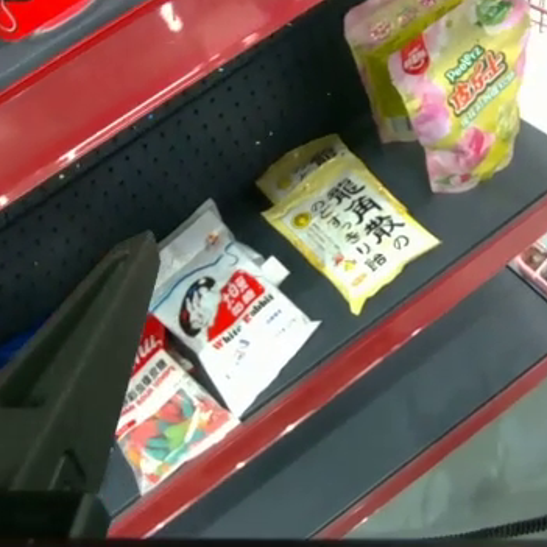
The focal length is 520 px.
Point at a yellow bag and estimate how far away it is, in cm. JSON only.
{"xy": [352, 220], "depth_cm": 62.4}
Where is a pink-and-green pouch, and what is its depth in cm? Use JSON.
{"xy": [469, 80], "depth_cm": 54.4}
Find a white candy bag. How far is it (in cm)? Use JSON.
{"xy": [231, 317], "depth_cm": 58.8}
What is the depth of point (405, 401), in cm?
92.3
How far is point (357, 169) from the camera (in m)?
0.67
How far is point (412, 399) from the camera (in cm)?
92.1
